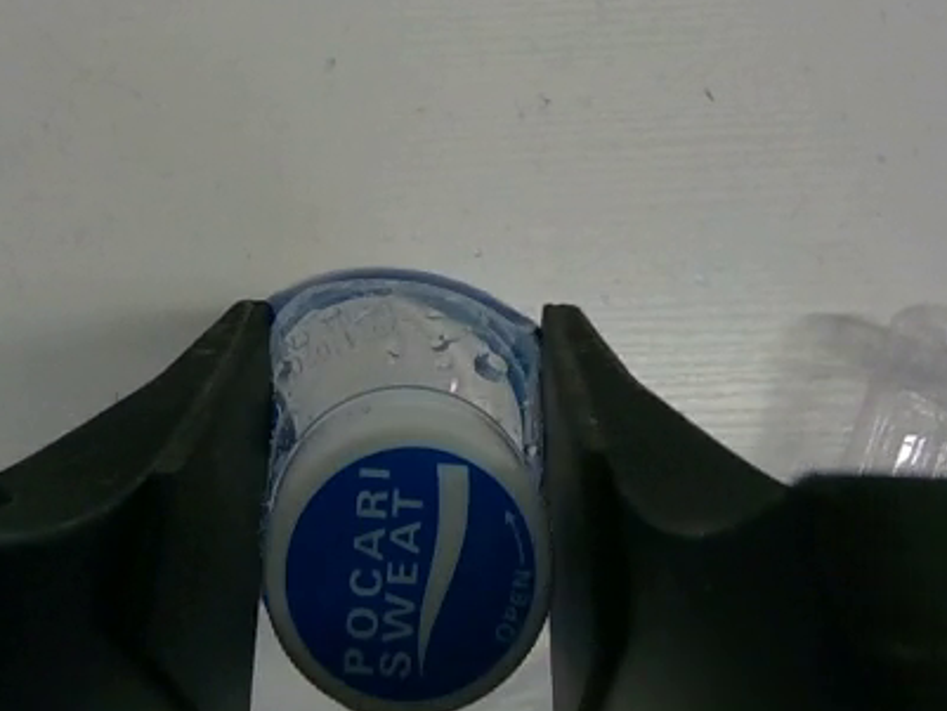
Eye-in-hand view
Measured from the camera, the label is 0.108 meters away.
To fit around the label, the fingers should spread 0.029 meters.
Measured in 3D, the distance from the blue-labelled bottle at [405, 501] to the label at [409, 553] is 0.006 meters.
